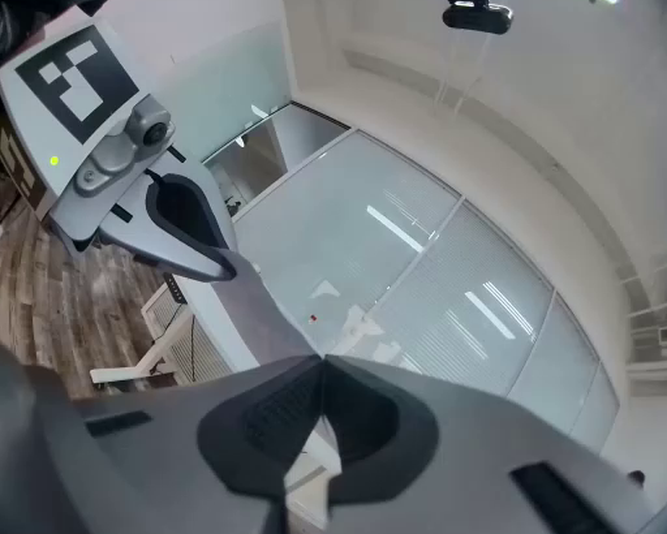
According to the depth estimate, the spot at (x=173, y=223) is 0.14 m from the camera.
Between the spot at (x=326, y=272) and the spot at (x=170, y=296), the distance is 1.05 m.
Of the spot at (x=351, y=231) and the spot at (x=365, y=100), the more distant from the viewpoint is the spot at (x=365, y=100).
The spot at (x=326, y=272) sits 1.12 m from the camera.
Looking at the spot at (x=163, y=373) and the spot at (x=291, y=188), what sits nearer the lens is the spot at (x=163, y=373).
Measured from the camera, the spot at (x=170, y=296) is 1.06 m away.
